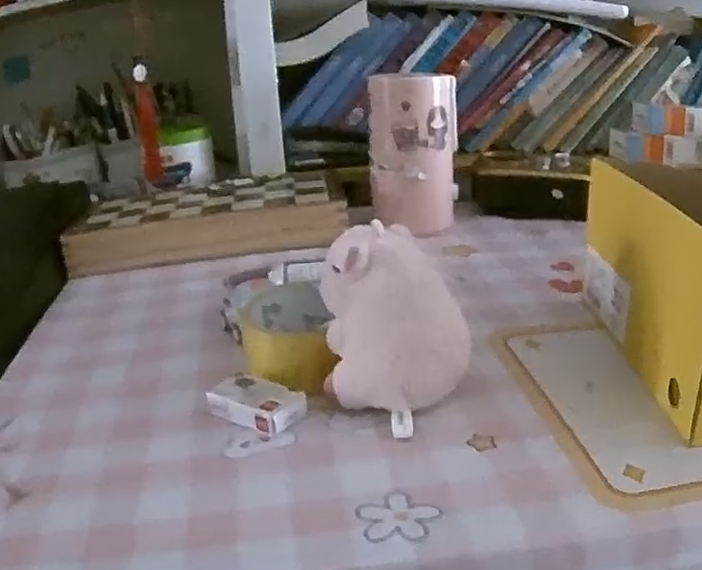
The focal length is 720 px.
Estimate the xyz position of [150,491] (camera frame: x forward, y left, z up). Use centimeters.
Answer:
(35.3, 10.6, -10.4)

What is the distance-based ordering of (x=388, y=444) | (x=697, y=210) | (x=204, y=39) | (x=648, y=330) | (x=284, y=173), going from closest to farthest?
(x=388, y=444)
(x=648, y=330)
(x=697, y=210)
(x=284, y=173)
(x=204, y=39)

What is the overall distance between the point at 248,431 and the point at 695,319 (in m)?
0.256

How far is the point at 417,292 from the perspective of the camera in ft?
1.296

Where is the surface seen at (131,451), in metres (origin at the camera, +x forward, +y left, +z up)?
(0.391, 0.127, -0.092)

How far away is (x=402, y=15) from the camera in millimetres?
868

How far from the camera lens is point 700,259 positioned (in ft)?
1.140

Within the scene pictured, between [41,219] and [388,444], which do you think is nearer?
[388,444]

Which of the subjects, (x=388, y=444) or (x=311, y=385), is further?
(x=311, y=385)

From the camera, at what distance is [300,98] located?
88.1cm

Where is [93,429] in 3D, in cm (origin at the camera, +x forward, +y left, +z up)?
(41.5, 15.8, -8.3)

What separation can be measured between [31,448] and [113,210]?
1.301 ft

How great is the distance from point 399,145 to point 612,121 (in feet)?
1.270

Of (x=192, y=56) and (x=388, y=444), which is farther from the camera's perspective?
(x=192, y=56)

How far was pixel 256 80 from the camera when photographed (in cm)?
78.3

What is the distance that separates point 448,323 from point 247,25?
506 millimetres

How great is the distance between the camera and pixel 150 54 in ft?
3.323

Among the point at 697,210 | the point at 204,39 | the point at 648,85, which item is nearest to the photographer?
the point at 697,210

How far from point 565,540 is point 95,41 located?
3.239 ft

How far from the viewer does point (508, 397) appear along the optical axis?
421 mm

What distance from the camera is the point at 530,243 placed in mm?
693

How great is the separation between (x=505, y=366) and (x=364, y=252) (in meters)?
0.131

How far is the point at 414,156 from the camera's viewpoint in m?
0.697
